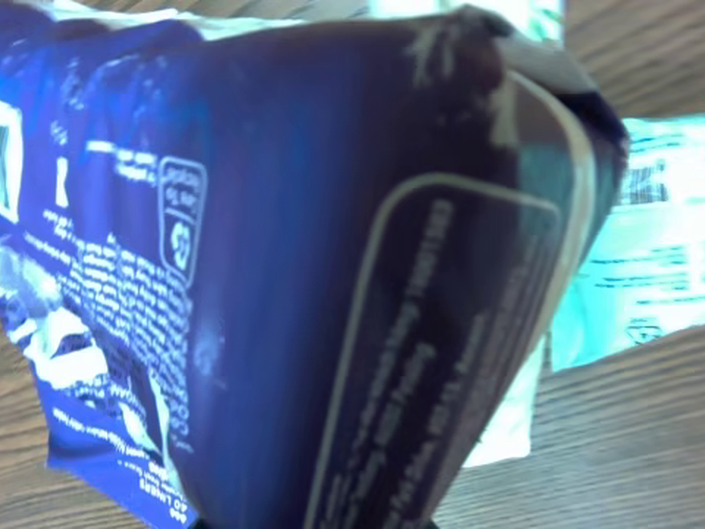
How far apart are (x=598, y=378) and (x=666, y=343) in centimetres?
2.7

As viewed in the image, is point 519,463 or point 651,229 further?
point 519,463

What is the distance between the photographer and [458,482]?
0.705ft

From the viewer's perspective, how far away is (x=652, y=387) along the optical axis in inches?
7.55

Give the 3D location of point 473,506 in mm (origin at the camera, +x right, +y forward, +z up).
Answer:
(54, 218, -108)

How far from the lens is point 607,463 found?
0.667ft

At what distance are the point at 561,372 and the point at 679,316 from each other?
0.045 m

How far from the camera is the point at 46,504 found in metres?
0.253

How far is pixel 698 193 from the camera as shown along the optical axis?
0.502 ft

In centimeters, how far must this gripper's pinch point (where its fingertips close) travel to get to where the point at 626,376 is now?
14.9

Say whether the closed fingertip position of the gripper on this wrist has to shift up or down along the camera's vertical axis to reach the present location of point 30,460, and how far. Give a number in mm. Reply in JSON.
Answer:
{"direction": "down", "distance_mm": 73}

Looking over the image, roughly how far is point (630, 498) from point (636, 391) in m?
0.050

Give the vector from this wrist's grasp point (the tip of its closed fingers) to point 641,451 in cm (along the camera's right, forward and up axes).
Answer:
(12.3, 10.5, -4.1)

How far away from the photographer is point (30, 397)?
232mm

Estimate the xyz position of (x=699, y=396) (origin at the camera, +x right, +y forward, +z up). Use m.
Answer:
(0.131, 0.191, -0.050)

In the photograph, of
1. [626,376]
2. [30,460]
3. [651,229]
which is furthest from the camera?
[30,460]

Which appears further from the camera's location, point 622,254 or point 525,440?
point 525,440

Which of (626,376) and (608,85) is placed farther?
(626,376)

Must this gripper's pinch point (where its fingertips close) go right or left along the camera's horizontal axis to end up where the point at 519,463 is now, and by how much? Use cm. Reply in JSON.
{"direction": "right", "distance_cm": 7.8}

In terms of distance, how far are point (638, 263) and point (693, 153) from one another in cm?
3.6

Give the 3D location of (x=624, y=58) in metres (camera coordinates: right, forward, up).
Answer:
(0.088, 0.161, 0.067)

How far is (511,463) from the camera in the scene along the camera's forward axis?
0.208m

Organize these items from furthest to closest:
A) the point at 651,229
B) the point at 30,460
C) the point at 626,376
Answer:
the point at 30,460
the point at 626,376
the point at 651,229

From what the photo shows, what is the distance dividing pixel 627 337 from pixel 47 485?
0.955 feet

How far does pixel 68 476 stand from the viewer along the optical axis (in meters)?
0.244

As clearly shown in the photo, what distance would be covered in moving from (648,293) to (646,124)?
0.055 metres

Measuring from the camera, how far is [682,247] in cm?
15.9
